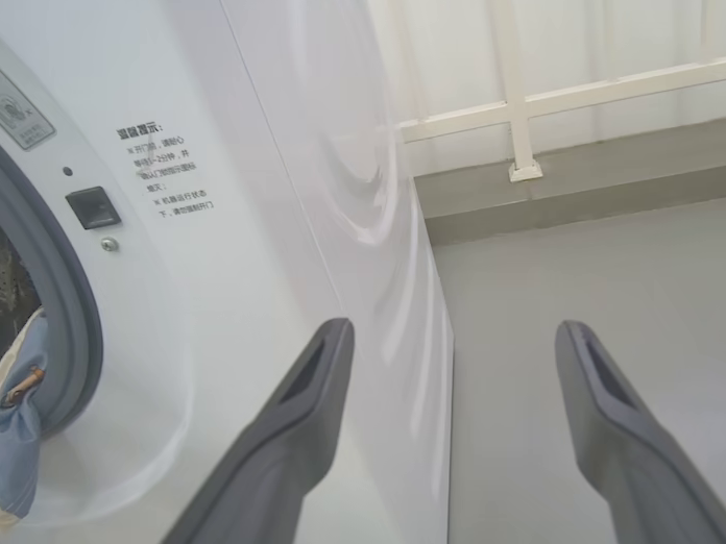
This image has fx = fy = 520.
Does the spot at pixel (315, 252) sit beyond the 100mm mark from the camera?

Yes

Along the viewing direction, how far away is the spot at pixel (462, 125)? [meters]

0.969

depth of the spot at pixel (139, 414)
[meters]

0.385

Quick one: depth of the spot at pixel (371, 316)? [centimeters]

39.7

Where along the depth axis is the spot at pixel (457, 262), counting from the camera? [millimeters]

984

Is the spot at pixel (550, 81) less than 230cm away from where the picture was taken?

Yes

